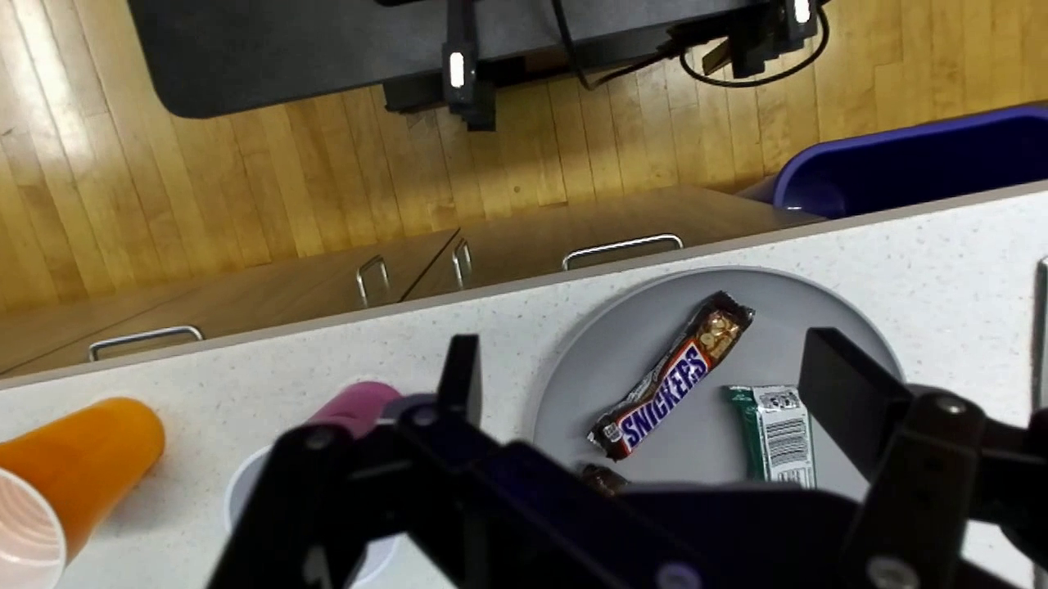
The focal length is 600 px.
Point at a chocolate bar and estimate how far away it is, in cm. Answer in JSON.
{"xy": [707, 338], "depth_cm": 38.3}
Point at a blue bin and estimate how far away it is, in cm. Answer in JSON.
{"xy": [929, 162], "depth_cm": 89.9}
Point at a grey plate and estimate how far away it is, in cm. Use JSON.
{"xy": [693, 451], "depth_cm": 42.7}
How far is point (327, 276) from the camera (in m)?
0.877
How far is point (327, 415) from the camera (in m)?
0.356
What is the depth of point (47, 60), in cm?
118.6
